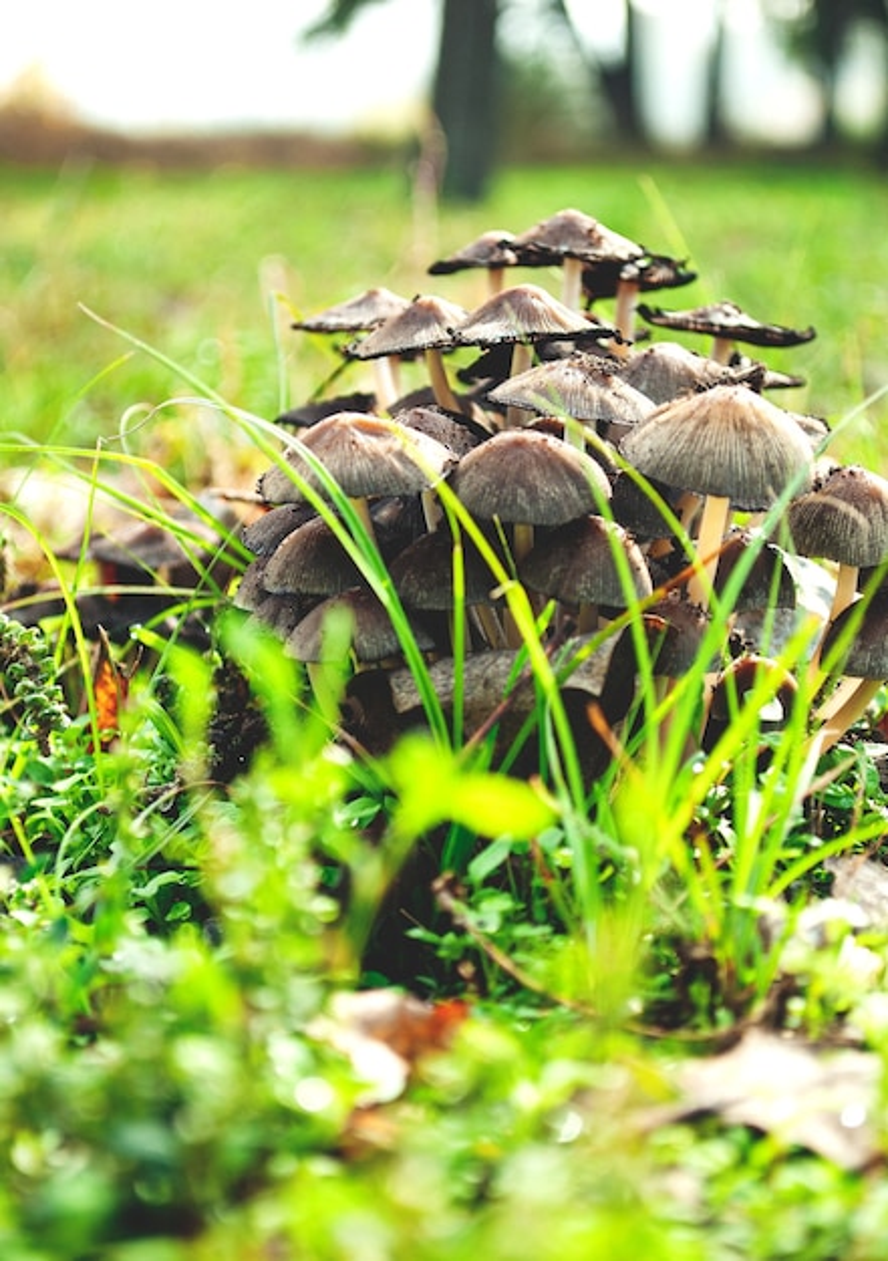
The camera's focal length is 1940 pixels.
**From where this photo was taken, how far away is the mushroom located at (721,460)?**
About 41 centimetres

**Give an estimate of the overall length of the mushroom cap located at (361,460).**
About 4 centimetres

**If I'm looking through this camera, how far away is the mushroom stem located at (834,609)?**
About 46 centimetres

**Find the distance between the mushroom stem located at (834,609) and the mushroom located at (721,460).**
About 7 centimetres

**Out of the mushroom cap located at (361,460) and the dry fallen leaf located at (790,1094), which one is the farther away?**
The mushroom cap

